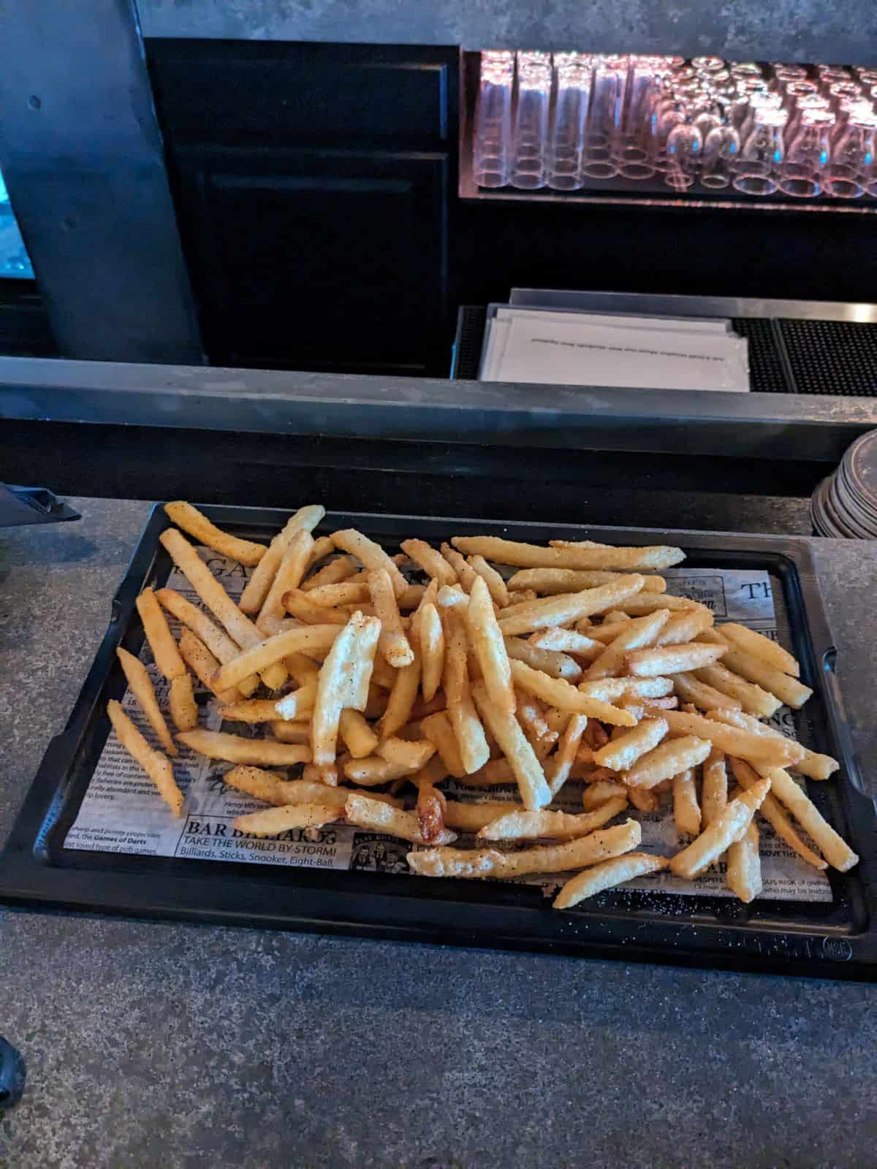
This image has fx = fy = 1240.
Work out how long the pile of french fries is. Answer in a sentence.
It measures roughly 32.5 cm.
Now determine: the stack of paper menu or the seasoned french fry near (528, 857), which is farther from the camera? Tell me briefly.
Farther: the stack of paper menu
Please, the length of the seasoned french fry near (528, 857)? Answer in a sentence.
It measures roughly 9.5 cm.
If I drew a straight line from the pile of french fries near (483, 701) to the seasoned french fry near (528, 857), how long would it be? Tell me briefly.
Somewhere around 7.1 cm.
